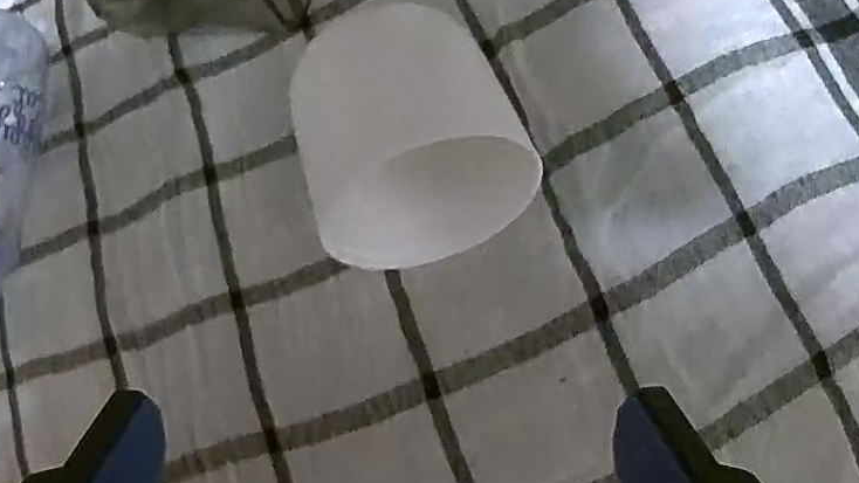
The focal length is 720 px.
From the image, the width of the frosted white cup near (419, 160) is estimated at 0.062 m.
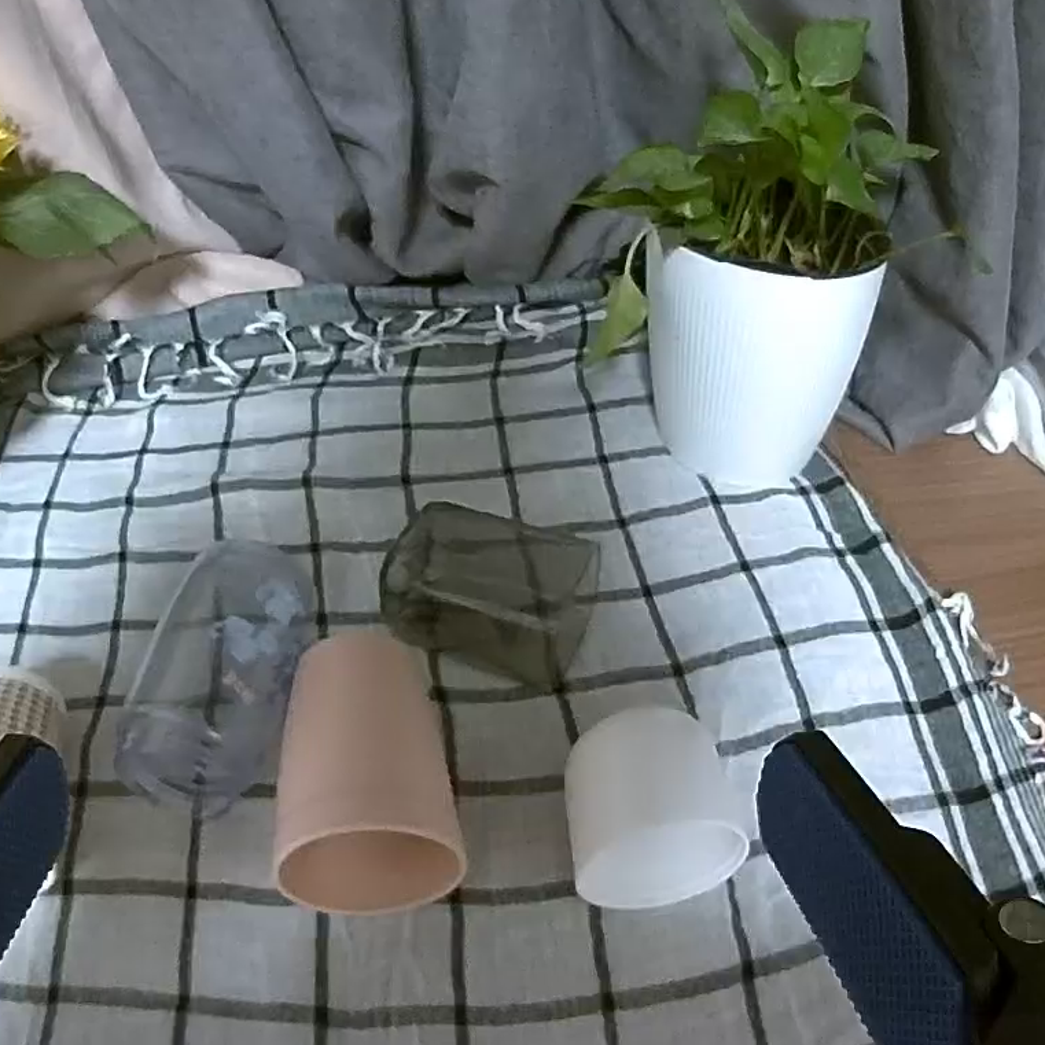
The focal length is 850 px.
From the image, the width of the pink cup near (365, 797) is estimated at 0.066 m.
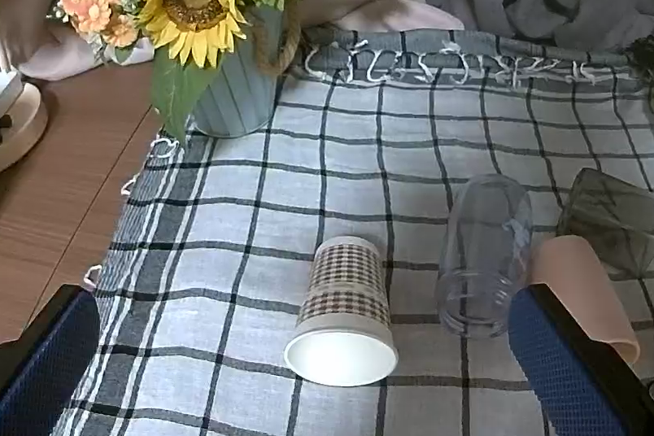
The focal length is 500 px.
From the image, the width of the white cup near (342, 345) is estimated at 0.058 m.
